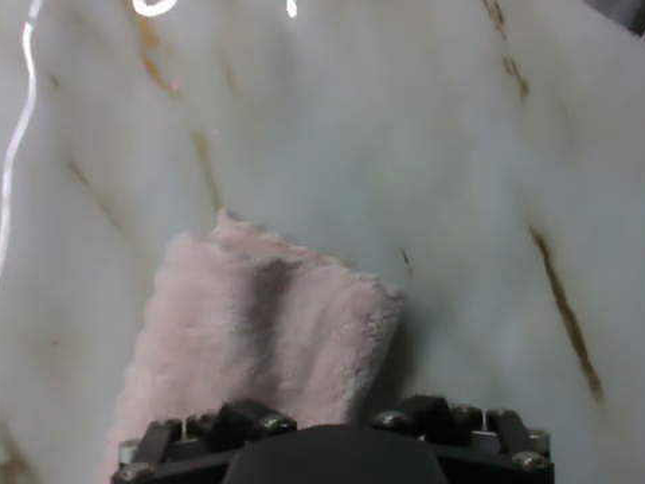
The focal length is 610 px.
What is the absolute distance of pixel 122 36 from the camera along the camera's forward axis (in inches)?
12.20

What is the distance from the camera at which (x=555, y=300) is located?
0.981ft

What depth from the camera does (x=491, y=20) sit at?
310mm

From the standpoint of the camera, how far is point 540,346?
0.297 meters

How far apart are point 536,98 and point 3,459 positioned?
1.029 feet

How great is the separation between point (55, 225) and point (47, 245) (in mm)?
10

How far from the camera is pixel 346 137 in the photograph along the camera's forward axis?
1.000 feet

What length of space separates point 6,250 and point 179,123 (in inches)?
4.08

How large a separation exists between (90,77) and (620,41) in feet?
0.888

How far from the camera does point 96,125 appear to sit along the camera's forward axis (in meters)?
0.307

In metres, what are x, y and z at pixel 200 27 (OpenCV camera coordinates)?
(-0.062, -0.109, 0.310)

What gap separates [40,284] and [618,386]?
28.6 cm

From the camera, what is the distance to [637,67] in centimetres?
30.9

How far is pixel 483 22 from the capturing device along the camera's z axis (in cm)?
31.0

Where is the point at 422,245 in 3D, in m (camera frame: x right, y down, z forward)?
(0.050, 0.002, 0.301)

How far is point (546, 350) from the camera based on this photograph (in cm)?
29.7

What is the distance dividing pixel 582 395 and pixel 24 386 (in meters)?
0.269

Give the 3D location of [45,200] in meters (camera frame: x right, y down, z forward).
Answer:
(-0.136, -0.020, 0.304)
